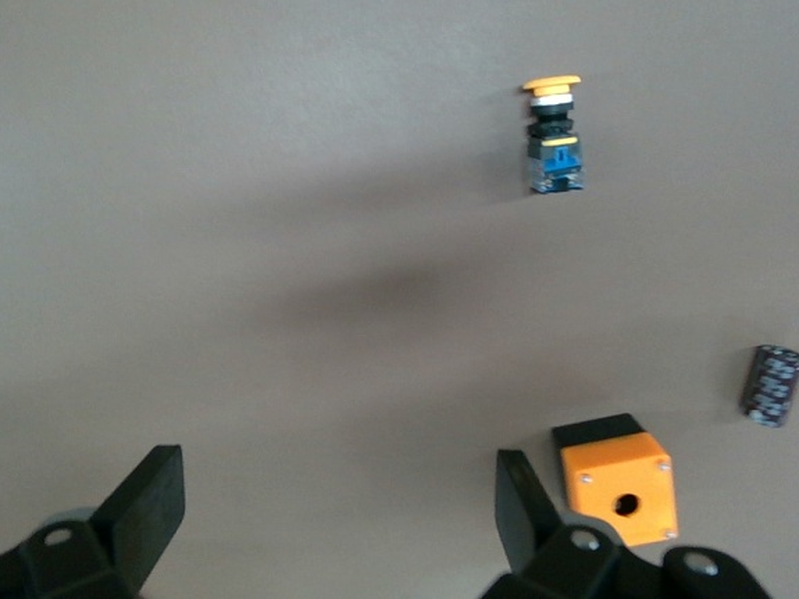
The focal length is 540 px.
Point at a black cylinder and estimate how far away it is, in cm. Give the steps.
Location: (774, 384)
Opposite edges: (758, 422), (783, 347)
Size in the image = √((783 - 758)² + (422 - 347)²) = 79 px
Physical size ≈ 6.6 cm
Distance = focal length × physical size / size in the image = 540 × 6.6 / 79 = 45.1 cm
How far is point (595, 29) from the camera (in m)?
0.386
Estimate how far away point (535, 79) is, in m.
0.373
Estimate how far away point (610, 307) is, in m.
0.441
